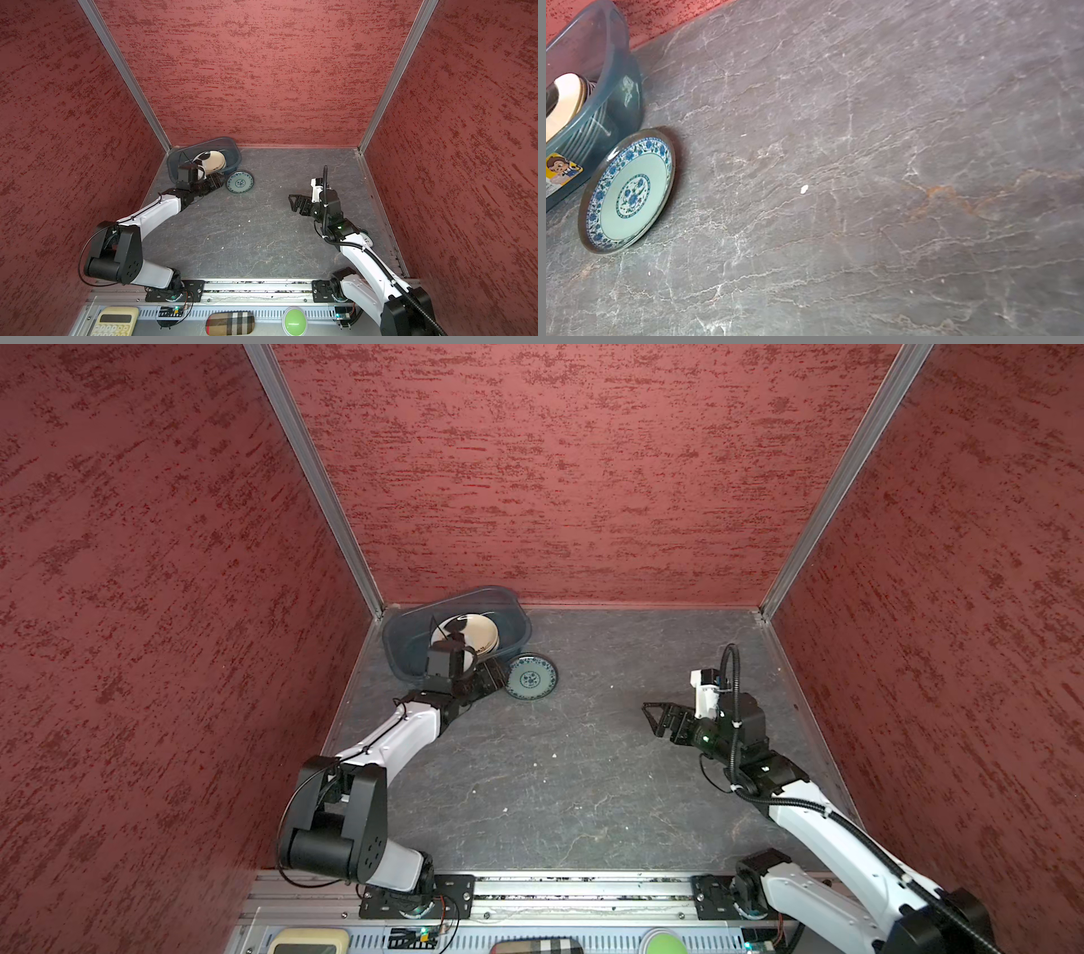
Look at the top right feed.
Tell me if the teal-patterned plate seen at x=630, y=191 is beyond 0.5 meters from the camera. (yes/no)
no

Is the separation between the spot at x=962, y=249 and the camera under 0.1 meters? (yes/no)
no

The spot at x=699, y=177 or the plastic bin seen at x=614, y=30: which one is nearer the camera?
The nearer one is the spot at x=699, y=177.

